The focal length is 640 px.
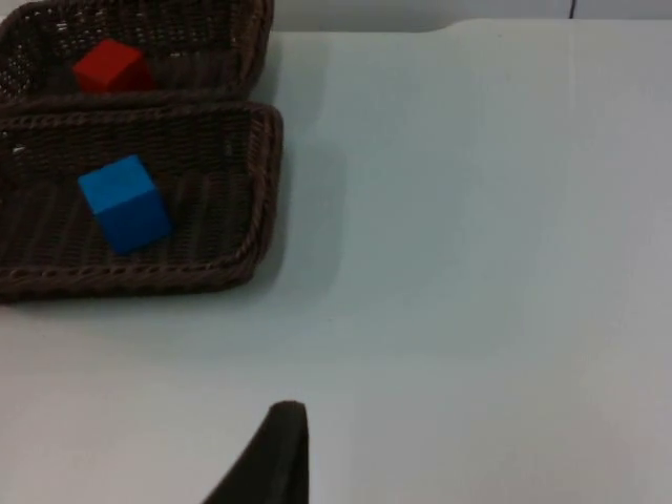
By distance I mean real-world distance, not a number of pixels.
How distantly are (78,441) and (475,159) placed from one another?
394 millimetres

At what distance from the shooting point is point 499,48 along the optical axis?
2.233ft

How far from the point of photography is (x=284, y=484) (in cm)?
8.2

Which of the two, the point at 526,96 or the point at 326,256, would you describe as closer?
the point at 326,256

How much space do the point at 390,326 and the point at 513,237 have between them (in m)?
0.129

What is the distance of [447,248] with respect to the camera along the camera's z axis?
510 mm

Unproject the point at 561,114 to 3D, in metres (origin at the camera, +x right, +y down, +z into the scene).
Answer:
(0.211, -0.145, 0.601)

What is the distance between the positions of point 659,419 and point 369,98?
402 millimetres

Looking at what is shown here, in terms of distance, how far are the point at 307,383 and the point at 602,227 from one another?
0.264m

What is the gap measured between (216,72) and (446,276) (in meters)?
0.354

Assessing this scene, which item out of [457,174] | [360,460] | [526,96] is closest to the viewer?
[360,460]

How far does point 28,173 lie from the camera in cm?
59.3

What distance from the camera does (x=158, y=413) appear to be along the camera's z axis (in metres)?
0.441

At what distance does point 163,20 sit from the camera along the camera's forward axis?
697 millimetres

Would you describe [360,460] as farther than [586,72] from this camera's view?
No

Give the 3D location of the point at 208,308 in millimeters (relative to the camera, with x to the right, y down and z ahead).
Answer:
(-98, 29, 496)

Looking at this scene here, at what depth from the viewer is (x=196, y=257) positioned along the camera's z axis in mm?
514

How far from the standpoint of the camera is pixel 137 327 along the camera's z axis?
492 mm

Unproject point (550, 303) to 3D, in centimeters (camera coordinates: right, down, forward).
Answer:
(15.6, 2.4, 46.6)

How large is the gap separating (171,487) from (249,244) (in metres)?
0.167

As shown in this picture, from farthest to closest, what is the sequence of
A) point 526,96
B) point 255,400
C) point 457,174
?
point 526,96
point 457,174
point 255,400

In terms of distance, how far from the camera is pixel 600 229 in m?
0.507

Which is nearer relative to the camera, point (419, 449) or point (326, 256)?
point (419, 449)
